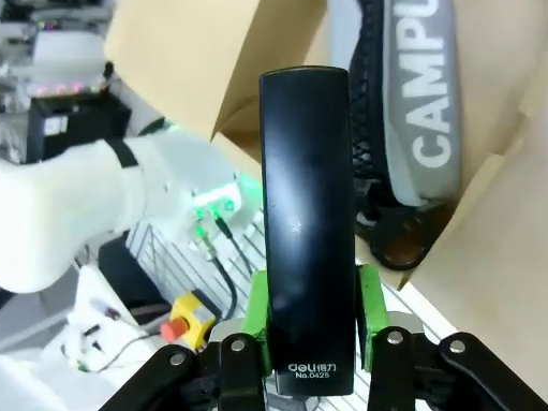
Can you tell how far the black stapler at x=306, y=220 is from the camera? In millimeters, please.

116 millimeters

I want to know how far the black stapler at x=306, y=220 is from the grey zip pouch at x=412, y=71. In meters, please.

0.175 meters

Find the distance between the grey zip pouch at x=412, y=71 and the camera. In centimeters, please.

23.9 centimeters

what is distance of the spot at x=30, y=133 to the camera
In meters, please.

1.654 meters

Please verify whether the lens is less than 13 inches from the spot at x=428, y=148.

Yes

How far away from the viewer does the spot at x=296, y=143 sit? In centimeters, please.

11.4 centimeters

